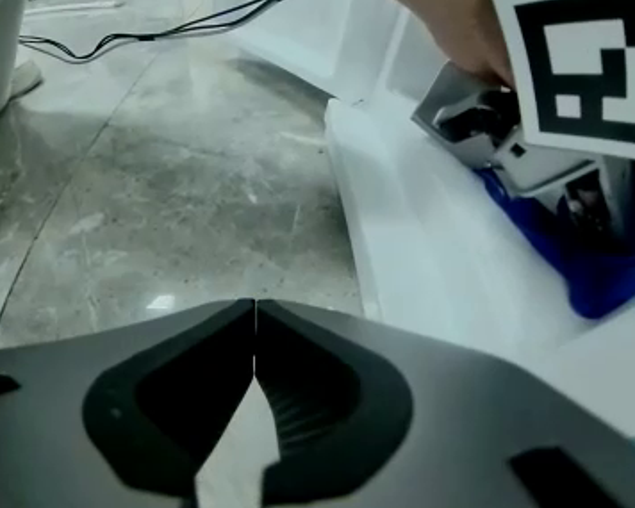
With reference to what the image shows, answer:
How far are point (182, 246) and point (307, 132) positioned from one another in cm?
19.6

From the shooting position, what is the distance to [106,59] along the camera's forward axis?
0.307 meters

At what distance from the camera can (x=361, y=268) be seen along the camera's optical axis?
0.178 metres

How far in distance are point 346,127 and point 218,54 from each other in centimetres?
34.4

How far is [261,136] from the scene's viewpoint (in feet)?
0.899

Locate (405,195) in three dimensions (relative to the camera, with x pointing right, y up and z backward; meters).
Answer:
(0.066, 0.041, -0.200)

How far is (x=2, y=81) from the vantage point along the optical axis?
6.69 inches

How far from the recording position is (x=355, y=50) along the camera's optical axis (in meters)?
0.215

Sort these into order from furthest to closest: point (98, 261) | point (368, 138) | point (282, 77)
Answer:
point (282, 77), point (368, 138), point (98, 261)

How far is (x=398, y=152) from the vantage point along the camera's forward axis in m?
0.213

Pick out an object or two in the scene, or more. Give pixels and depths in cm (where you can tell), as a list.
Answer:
- cloth (630, 248)
- cabinet floor (434, 230): 17.9 cm

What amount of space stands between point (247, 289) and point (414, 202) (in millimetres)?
133

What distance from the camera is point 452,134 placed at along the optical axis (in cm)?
17.3

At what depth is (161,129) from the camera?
0.810 ft

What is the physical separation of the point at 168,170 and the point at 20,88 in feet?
1.205

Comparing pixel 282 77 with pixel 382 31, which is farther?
pixel 282 77

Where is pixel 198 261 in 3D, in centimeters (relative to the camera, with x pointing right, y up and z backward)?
(-8.6, -0.8, -19.0)

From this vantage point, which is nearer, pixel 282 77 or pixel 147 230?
pixel 147 230
